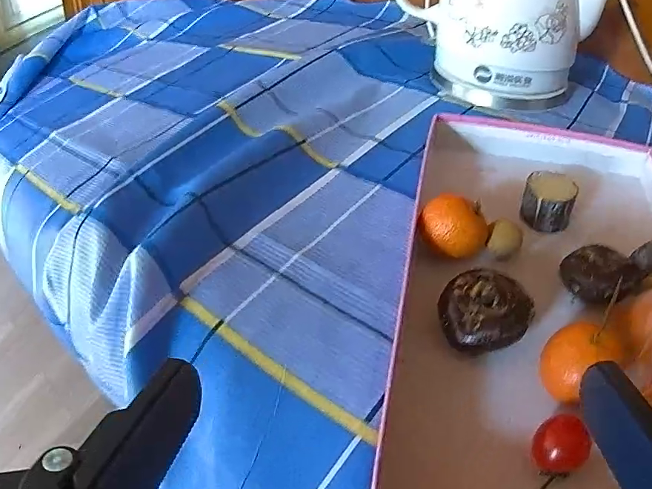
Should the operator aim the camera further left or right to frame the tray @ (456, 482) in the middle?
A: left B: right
B: right
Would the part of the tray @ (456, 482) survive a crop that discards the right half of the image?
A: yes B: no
B: no
